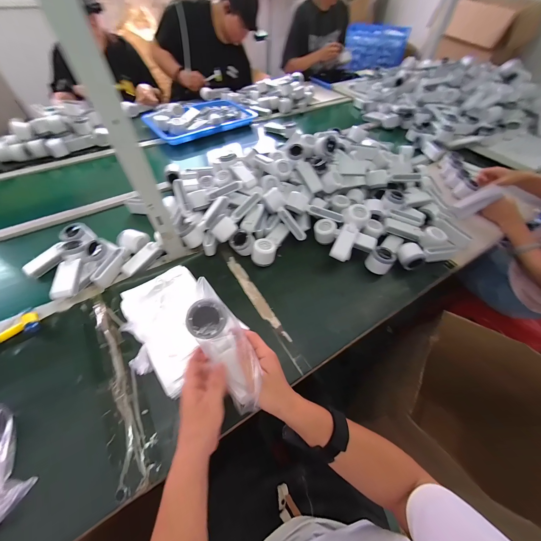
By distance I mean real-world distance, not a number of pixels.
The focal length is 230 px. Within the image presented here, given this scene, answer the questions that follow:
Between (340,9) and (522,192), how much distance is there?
1.502 meters

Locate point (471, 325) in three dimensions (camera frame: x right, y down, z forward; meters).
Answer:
(0.603, 0.165, 0.686)

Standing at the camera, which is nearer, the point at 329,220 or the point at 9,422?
the point at 9,422

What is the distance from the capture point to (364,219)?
0.603 m

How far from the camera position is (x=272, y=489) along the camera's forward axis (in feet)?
1.533

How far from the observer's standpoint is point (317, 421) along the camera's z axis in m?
0.330

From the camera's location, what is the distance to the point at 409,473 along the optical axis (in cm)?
32.5

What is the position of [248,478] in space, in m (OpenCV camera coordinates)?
(-0.043, 0.413, 0.454)

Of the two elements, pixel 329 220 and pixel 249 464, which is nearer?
pixel 249 464

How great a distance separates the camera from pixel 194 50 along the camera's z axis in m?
1.373

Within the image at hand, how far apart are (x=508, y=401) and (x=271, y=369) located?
902 mm

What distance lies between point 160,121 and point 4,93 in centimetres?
161.2

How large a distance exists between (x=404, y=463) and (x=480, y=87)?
1.402 metres

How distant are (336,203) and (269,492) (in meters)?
0.732

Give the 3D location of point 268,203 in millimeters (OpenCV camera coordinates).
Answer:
(-6, -190, 651)

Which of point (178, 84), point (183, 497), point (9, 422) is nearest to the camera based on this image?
point (183, 497)

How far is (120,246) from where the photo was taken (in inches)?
23.03

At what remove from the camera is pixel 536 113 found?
3.190 ft

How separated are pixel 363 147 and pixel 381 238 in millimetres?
370

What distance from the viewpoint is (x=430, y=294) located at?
1029mm

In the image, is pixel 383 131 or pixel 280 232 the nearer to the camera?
pixel 280 232

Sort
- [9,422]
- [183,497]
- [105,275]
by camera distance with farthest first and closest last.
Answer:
[105,275] > [9,422] > [183,497]

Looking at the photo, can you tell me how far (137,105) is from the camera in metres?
1.092
